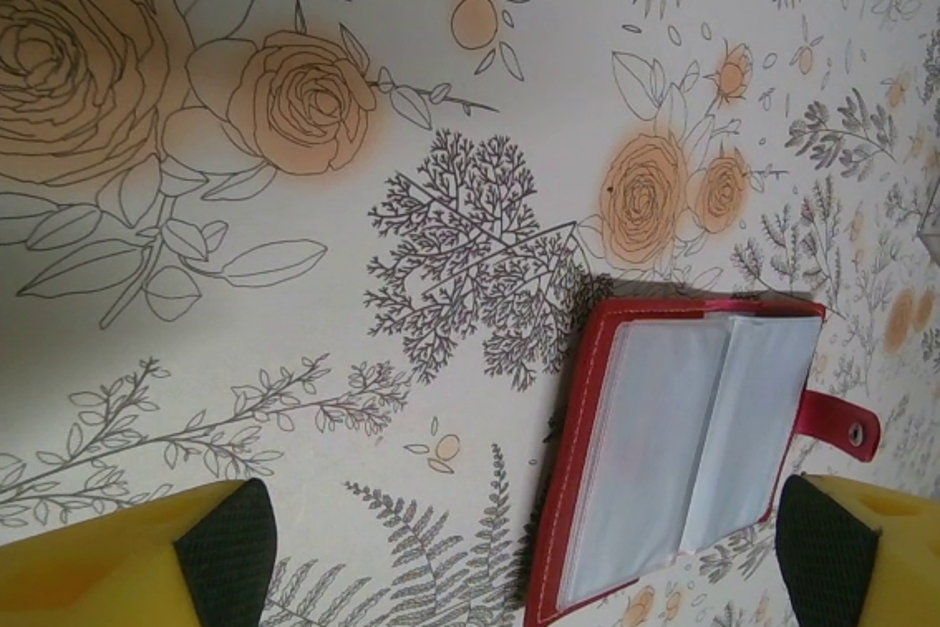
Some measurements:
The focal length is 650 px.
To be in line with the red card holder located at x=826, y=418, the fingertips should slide 14 centimetres to the right.
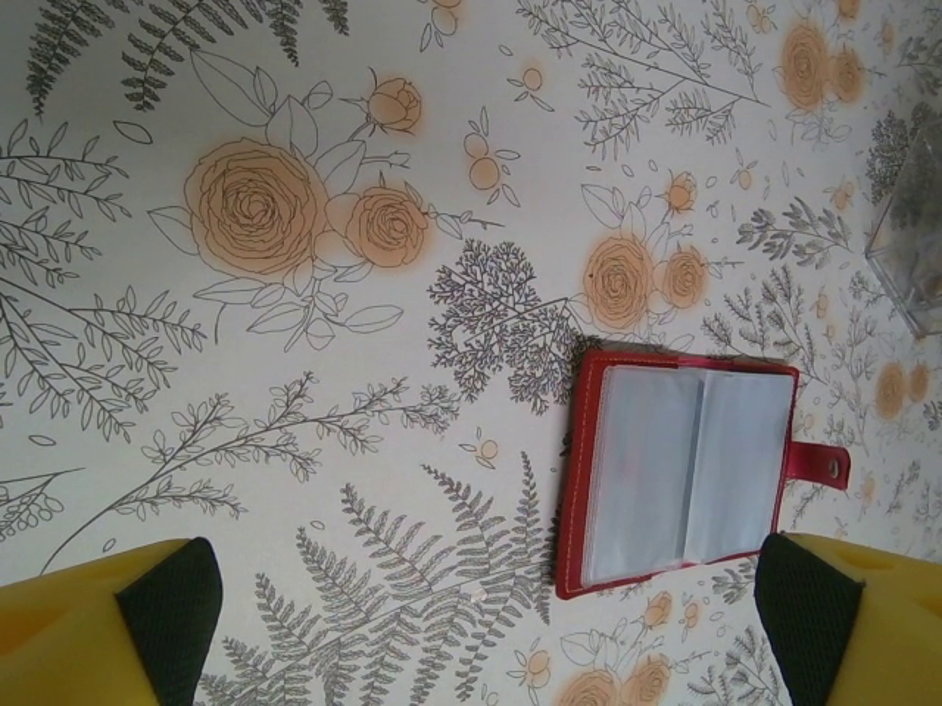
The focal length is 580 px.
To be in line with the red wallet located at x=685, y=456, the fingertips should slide 9 centimetres to the right.
